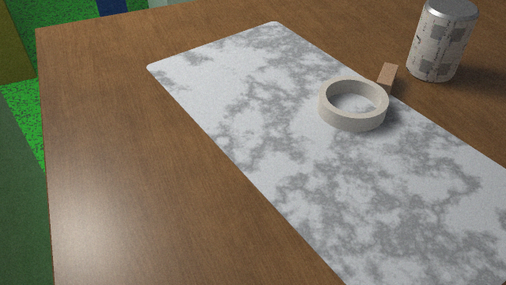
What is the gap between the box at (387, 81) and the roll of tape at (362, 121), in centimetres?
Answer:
0.5
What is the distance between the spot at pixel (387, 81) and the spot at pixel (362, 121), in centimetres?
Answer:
9.7
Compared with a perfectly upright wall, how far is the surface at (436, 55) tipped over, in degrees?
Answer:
0
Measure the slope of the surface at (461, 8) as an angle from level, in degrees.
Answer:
0
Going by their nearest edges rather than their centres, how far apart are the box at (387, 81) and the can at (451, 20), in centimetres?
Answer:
2.5
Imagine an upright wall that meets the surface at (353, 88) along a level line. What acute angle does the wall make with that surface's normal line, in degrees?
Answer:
90
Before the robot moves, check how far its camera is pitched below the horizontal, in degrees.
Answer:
44
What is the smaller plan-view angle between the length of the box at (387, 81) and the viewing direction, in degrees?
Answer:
25
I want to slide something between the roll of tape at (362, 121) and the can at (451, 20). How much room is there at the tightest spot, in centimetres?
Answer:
8.7
